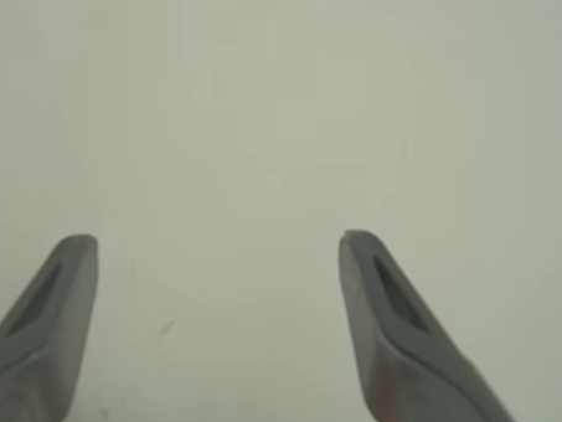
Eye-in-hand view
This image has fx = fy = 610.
<question>Need the closer of pixel x=542, y=94 and pixel x=204, y=219 to the camera. Tell me briefly.</question>
<answer>Pixel x=542, y=94 is closest.</answer>
<question>What's the range from the camera to pixel x=319, y=194? Tell me briefly.</question>
<answer>36.2 cm, roughly.</answer>
<question>Depth estimate for pixel x=331, y=372, please. Tell me briefly.</question>
<answer>Depth: 39.9 cm.</answer>
<question>is pixel x=356, y=155 more distant from the lens than pixel x=19, y=209</question>
<answer>No</answer>
